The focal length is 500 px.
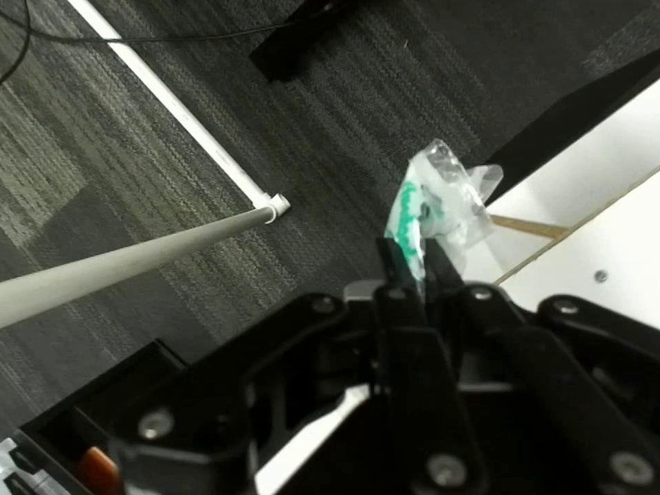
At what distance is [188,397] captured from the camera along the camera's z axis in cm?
8.8

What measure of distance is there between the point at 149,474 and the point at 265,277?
1.09 m

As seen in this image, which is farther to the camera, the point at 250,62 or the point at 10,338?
the point at 10,338

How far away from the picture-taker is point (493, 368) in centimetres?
10.3

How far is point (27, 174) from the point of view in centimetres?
118.2

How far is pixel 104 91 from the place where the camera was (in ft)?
3.75

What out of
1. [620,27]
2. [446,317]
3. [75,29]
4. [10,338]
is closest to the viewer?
[446,317]

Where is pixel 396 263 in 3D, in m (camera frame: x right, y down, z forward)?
(0.019, 0.005, 0.147)

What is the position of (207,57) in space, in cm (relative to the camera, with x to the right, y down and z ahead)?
(-27.2, -42.2, 111.3)

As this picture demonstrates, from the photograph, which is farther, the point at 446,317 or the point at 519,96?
the point at 519,96

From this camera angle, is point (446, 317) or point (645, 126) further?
point (645, 126)

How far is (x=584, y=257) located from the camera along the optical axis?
12.74 inches

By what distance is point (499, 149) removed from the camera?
3.513ft

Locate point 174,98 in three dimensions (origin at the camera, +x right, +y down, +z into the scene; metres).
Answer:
(-0.348, -0.333, 1.121)

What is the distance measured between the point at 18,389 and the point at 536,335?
145.0cm

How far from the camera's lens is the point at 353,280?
113.6cm

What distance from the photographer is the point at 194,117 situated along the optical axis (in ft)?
3.67

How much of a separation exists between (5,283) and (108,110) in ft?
2.89

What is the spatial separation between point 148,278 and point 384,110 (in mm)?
664

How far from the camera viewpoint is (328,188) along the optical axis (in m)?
1.12

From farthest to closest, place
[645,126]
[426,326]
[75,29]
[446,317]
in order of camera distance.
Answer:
[75,29] → [645,126] → [446,317] → [426,326]

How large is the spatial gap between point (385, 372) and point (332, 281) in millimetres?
1050

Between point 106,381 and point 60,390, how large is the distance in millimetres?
380
